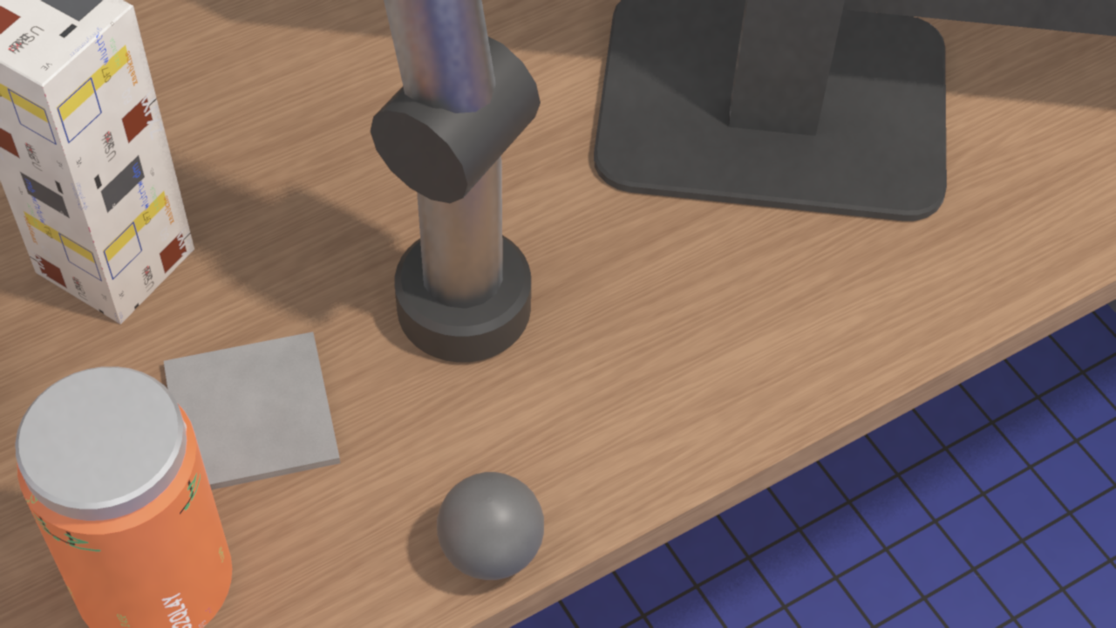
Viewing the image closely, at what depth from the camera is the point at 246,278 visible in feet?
3.44

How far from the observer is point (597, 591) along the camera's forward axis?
1656mm

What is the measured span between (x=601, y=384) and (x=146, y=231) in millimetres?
274

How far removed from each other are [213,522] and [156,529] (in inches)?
2.37

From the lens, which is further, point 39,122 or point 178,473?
point 39,122

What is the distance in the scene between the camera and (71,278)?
1.02 meters

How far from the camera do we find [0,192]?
1.08 meters

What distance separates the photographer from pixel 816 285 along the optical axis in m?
1.05

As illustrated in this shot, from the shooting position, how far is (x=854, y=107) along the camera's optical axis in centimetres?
112.2

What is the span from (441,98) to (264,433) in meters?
0.24

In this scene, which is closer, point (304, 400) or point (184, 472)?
point (184, 472)

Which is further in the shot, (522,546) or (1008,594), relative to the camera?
(1008,594)

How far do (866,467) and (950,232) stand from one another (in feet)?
2.27

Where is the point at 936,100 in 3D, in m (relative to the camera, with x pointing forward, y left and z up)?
(1.127, -0.243, 0.137)

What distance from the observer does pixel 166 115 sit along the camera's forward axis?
1121 millimetres

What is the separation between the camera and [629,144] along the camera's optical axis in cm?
110.1

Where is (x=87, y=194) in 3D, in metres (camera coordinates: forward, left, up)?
(0.936, 0.250, 0.063)

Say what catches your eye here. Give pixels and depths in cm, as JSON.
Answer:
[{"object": "monitor", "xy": [782, 104], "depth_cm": 108.8}, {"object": "ball", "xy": [490, 526], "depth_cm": 89.8}]
